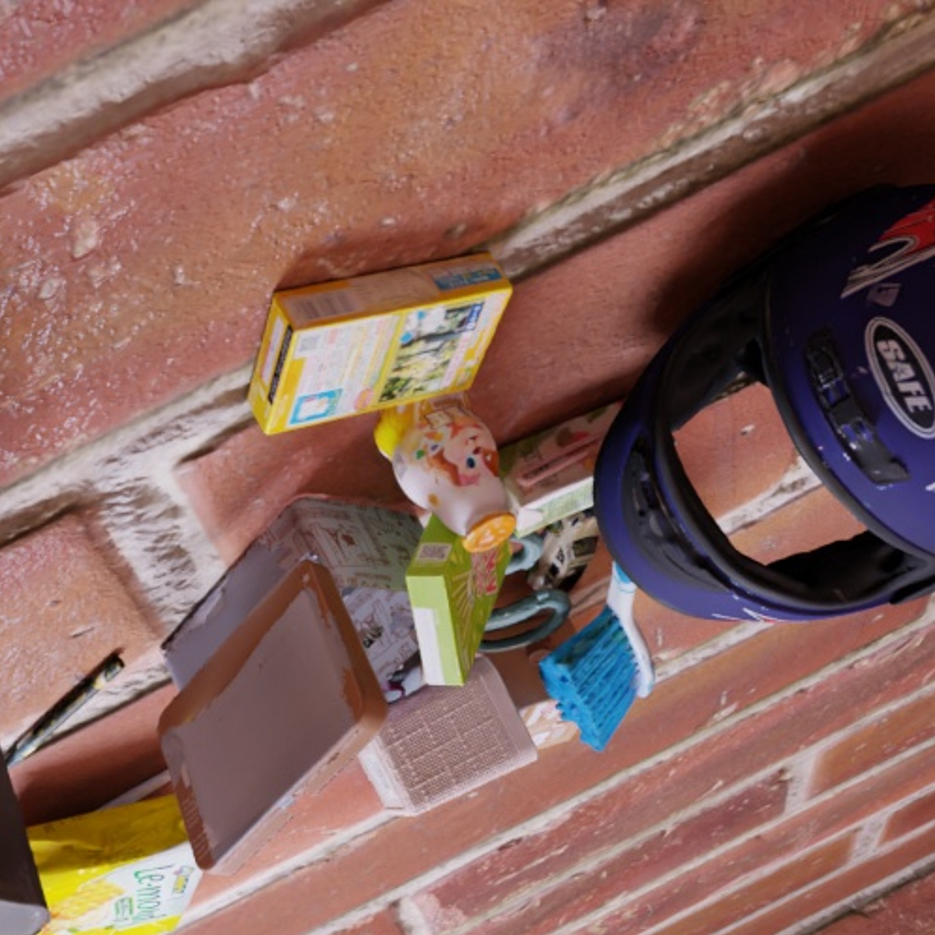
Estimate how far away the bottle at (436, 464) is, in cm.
104.2
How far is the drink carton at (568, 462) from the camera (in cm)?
117.0
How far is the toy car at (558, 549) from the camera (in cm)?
129.9
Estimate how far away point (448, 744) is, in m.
1.288
